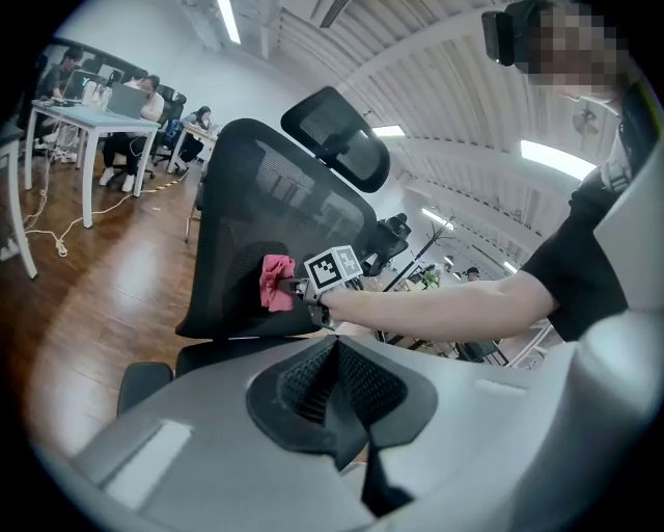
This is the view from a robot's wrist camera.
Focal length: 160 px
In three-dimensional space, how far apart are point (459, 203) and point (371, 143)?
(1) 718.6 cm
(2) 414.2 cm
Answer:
2
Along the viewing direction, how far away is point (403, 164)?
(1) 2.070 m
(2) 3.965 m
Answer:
2
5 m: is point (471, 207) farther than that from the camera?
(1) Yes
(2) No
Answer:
2
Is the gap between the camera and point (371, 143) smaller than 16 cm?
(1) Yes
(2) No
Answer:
2
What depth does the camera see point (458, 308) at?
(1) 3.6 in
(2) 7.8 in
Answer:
2
